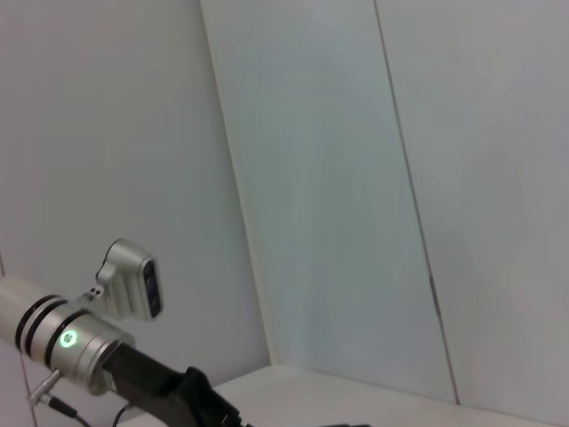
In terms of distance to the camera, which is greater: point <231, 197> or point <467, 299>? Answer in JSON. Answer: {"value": "point <231, 197>"}
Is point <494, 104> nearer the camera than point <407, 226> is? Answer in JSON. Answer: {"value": true}
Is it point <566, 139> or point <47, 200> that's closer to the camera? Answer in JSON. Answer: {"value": "point <566, 139>"}
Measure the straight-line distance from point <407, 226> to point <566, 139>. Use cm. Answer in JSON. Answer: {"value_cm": 23.5}
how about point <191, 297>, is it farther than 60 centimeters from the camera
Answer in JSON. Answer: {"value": true}
